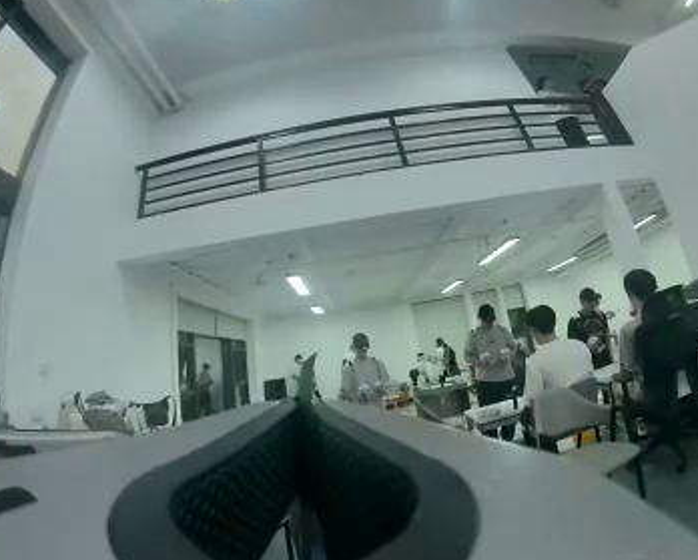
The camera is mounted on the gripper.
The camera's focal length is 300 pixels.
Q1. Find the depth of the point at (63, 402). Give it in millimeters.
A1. 1610 millimeters

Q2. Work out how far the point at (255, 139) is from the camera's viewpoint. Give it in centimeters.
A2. 342.3 centimeters

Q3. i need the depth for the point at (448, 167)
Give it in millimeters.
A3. 3147 millimeters

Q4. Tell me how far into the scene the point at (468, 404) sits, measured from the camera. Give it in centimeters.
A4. 538.5 centimeters

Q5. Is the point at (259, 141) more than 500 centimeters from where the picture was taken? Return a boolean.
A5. false

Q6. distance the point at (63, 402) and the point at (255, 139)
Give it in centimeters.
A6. 341.8 centimeters

